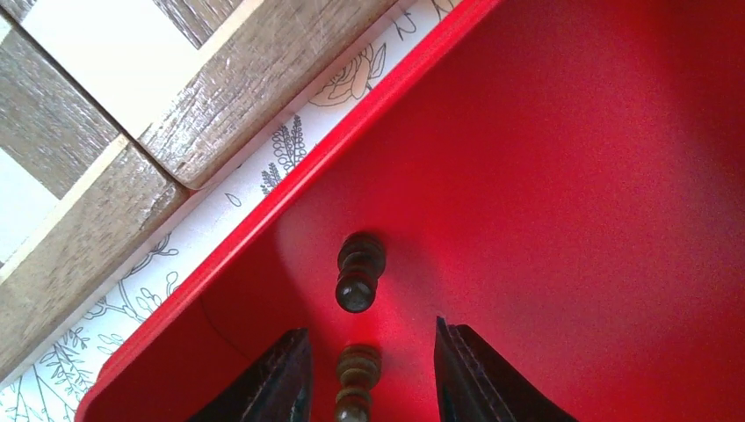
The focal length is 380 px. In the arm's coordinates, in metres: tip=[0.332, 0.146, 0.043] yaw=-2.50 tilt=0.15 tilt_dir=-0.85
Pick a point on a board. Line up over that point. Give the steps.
Board: at (256, 79)
Going straight down, the gripper lands at: (384, 287)
Gap right in the image ≈ -0.028 m
Gap up in the image ≈ 0.066 m
Image right, in the arm's axes = (cos(yaw), sin(yaw)) = (cos(-2.50), sin(-2.50)) = (-0.801, -0.598)
Image up, in the arm's axes = (-sin(yaw), cos(yaw)) = (0.598, -0.801)
Move = gap right · image right + gap up · image up = -0.028 · (-0.801, -0.598) + 0.066 · (0.598, -0.801) = (0.062, -0.036) m
Target = tip + move = (0.332, 0.146) + (0.062, -0.036) = (0.394, 0.110) m
Distance to move = √(0.062² + (-0.036)²) = 0.072 m
Lined up before the move (within 0.02 m)? 0.072 ≥ 0.02, so no
